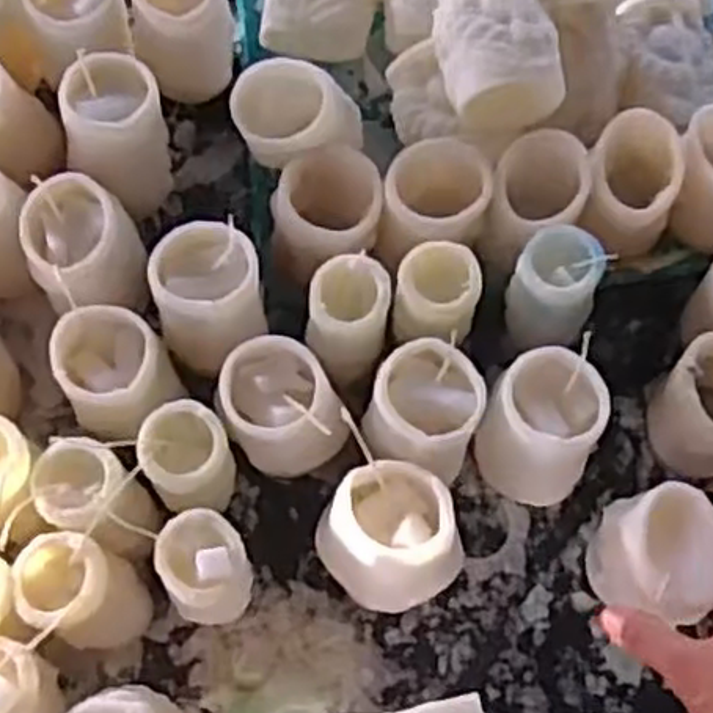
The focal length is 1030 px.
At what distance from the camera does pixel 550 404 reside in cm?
59.2

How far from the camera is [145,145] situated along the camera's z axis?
2.176 ft

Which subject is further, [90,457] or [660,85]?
[660,85]

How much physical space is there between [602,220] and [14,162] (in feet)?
1.244

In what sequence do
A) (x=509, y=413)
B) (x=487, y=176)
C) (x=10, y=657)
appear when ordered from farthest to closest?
(x=487, y=176), (x=509, y=413), (x=10, y=657)

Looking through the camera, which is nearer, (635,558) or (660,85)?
(635,558)

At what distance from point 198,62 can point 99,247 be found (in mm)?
172

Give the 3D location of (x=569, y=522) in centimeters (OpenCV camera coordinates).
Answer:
(13.7, 10.7, 66.9)

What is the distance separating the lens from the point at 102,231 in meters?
0.619

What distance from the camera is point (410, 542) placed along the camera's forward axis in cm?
56.6

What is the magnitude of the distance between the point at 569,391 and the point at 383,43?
0.317m

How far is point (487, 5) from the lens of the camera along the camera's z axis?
2.220 ft

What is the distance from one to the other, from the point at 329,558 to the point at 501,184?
0.258 meters

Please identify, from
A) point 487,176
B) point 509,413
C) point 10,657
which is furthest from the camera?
point 487,176

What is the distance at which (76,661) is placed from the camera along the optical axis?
62.8 cm

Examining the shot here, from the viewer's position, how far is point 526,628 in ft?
2.124

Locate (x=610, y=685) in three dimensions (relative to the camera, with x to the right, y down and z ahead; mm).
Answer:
(155, 201, 635)

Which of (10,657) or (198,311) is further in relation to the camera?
(198,311)

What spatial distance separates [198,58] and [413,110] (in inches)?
5.99

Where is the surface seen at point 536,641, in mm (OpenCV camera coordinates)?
(112, 177, 644)

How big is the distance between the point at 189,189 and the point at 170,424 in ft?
0.748

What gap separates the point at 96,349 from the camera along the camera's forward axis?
0.616m

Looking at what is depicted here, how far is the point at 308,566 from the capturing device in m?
0.658
